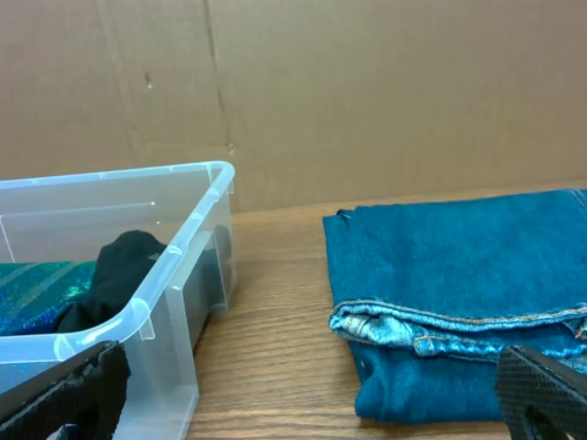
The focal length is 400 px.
Q: The surface at x=99, y=247 and the surface at x=470, y=53: which is further from the camera?
A: surface at x=470, y=53
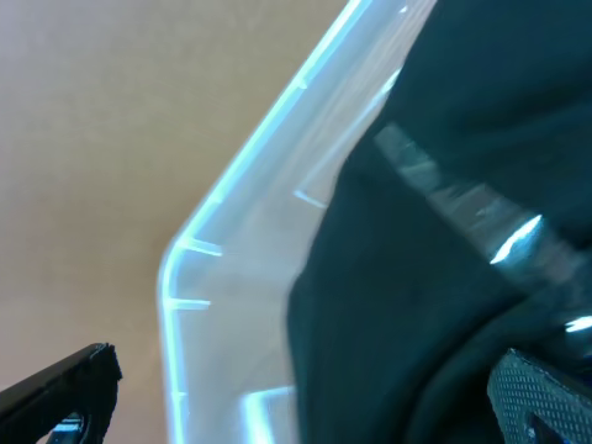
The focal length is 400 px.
Q: The surface at x=197, y=364 and the surface at x=78, y=209: which is further from the camera?
A: surface at x=78, y=209
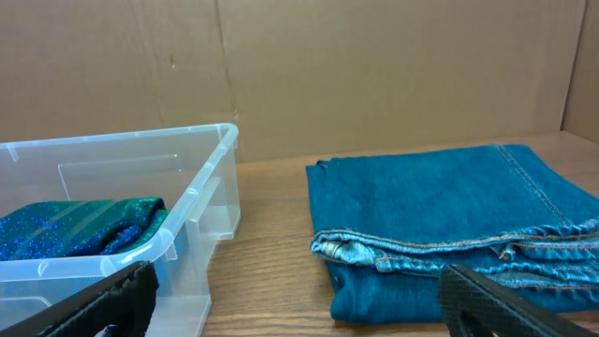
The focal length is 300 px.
Q: The surface at x=86, y=306 and the surface at x=40, y=197: which is further from the camera?
A: surface at x=40, y=197
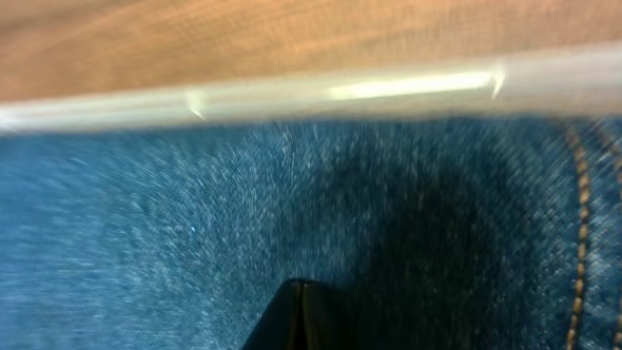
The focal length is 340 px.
Q: The surface at x=303, y=100 and the surface at x=42, y=6: which is further from the camera?
A: surface at x=42, y=6
